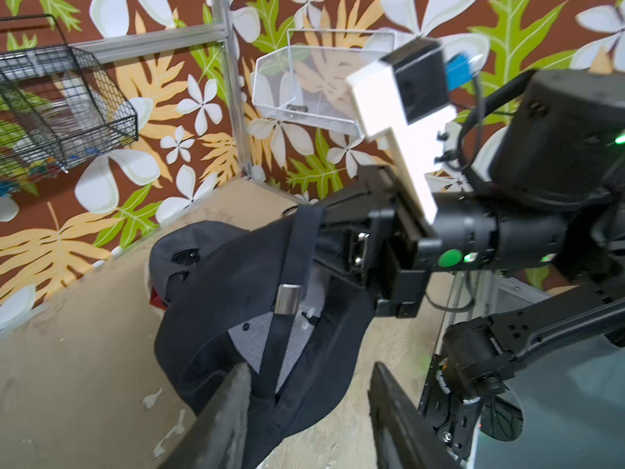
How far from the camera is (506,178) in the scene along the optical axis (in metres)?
0.167

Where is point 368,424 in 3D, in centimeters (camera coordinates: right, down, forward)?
(8.9, 28.4, 42.5)

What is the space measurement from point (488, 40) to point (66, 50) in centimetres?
69.6

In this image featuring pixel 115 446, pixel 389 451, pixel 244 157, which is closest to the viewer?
pixel 389 451

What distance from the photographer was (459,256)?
18.2 cm

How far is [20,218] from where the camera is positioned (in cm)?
49.2

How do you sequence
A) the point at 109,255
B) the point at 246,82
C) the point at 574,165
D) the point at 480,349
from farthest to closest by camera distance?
the point at 246,82, the point at 109,255, the point at 480,349, the point at 574,165

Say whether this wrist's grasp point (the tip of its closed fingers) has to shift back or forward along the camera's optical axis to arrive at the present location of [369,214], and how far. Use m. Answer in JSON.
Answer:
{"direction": "forward", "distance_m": 0.069}

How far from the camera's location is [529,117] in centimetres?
15.0

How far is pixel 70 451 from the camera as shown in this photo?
388 mm

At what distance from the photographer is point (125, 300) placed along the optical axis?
1.840 ft

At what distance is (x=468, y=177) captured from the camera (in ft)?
0.601

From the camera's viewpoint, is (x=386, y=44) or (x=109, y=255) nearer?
(x=386, y=44)

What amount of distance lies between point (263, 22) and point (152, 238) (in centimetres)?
58.1

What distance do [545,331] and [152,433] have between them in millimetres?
576

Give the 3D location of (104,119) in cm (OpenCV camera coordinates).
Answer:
(-41.0, -21.3, 51.2)

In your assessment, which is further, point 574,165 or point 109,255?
point 109,255

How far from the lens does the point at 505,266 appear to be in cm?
19.0

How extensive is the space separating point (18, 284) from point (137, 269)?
0.204 metres

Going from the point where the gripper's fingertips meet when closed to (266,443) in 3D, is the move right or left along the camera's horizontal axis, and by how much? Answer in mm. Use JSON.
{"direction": "left", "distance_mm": 33}

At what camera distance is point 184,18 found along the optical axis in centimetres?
60.3

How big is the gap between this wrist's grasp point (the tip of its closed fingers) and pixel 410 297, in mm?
95

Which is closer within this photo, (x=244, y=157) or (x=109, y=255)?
(x=109, y=255)

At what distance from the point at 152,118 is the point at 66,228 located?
29.6 centimetres

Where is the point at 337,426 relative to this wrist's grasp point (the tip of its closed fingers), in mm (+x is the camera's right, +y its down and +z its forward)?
(39, 237, 325)

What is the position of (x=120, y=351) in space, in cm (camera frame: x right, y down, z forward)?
(-35.8, 20.3, 48.9)

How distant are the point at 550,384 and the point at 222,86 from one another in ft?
3.258
